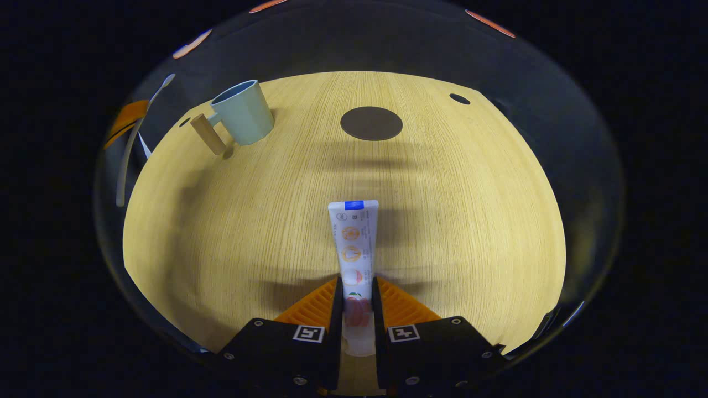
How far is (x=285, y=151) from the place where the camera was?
0.734 ft

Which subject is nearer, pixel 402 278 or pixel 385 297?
pixel 385 297

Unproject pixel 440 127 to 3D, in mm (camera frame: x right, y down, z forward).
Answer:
(142, -145, 245)

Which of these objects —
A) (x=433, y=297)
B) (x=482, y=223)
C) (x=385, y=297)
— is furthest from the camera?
(x=482, y=223)

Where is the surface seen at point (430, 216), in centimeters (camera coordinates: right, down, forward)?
(8.0, 1.6, 17.8)

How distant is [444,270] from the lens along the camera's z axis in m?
0.152

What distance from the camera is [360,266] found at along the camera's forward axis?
117 millimetres

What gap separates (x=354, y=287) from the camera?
0.122 meters

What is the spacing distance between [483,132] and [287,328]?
402 millimetres

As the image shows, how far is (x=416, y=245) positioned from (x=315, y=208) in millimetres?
114

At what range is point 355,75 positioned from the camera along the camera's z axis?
0.349 meters

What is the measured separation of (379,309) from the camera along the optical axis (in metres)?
0.091

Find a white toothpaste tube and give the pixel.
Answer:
(353, 243)

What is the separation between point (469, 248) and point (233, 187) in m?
0.305

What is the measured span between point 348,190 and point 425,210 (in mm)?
87

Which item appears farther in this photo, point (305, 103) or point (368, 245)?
point (305, 103)

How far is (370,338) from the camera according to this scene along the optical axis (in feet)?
0.357

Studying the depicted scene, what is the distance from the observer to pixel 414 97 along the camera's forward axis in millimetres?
291
